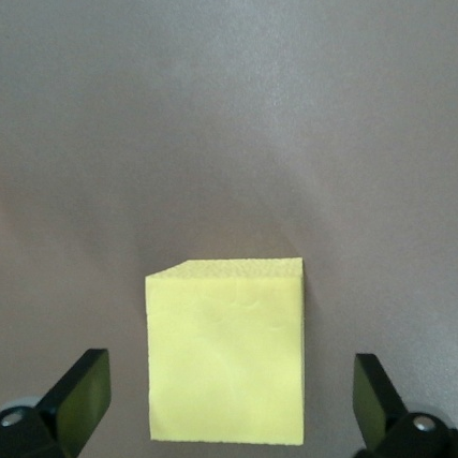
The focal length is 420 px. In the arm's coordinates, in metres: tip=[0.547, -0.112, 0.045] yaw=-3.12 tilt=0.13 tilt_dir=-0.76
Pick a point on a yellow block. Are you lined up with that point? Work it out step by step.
Yellow block: at (225, 319)
Going straight down, the gripper lands at: (232, 374)
Offset right in the picture ≈ 0.000 m
Offset up in the picture ≈ 0.024 m
Picture right, in the arm's axes = (cos(yaw), sin(yaw)) = (cos(-3.12), sin(-3.12)) = (-1.000, -0.022)
Picture up, in the arm's axes = (-sin(yaw), cos(yaw)) = (0.022, -1.000)
Move = offset right · picture right + offset up · picture up = 0.000 · (-1.000, -0.022) + 0.024 · (0.022, -1.000) = (0.001, -0.024) m
New position = tip + move = (0.547, -0.112) + (0.001, -0.024) = (0.548, -0.136) m
Length of the move = √(0.001² + (-0.024)²) = 0.024 m
Lined up (within 0.02 m)? 0.024 ≥ 0.02, so no
